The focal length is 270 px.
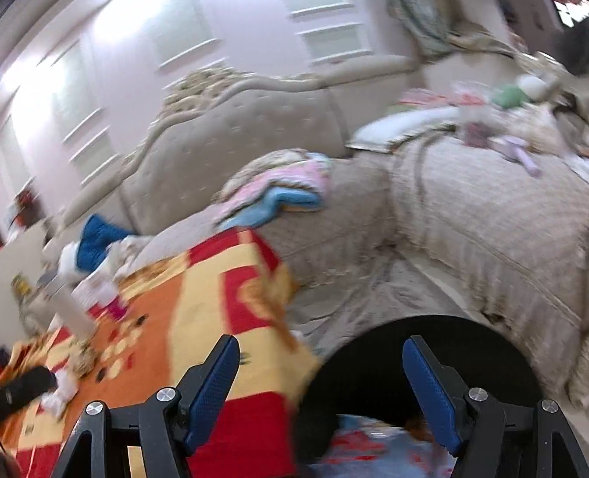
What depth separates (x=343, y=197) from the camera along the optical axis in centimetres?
105.8

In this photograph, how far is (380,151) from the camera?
4.093ft

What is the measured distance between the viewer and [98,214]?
1621 mm

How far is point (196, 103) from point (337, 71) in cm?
93.8

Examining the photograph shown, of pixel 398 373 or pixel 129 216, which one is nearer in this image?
pixel 398 373

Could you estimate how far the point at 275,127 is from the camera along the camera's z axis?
149.5 cm

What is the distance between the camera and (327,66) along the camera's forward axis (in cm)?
161.2

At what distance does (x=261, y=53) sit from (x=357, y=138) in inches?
36.07

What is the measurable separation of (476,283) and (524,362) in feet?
2.147

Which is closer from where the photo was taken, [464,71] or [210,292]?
[210,292]

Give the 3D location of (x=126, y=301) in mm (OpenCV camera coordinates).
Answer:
(-370, 124, 499)

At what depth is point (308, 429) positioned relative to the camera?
0.183m

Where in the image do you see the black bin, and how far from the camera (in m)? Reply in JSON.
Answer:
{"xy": [504, 345], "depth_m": 0.164}

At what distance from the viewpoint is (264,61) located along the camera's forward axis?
156.3cm

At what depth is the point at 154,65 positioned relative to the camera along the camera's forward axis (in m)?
1.460

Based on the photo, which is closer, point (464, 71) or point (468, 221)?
point (468, 221)

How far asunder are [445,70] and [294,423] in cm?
192.7

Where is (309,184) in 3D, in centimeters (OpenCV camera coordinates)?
(5.5, -20.4, 99.3)
